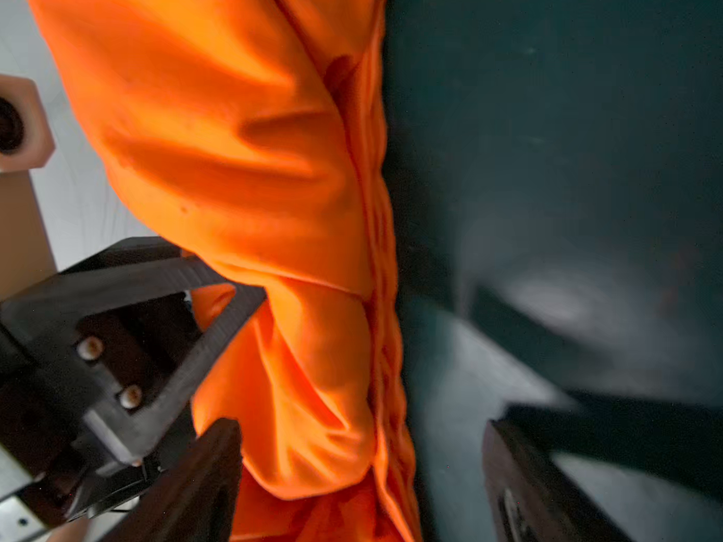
[INFO] fingertip distance (the shorts at [250, 152]): 7.6 cm.
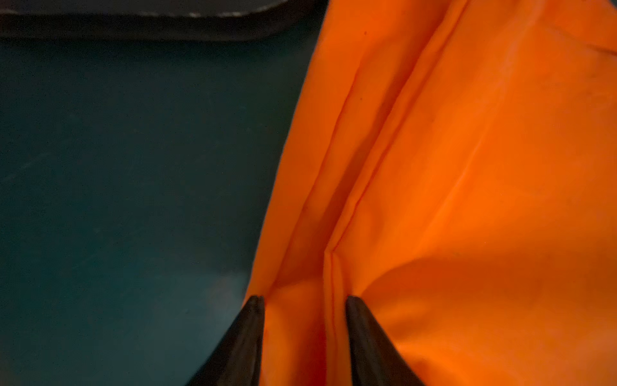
[INFO] fingertip distance (the shorts at [468, 167]): 9.2 cm.
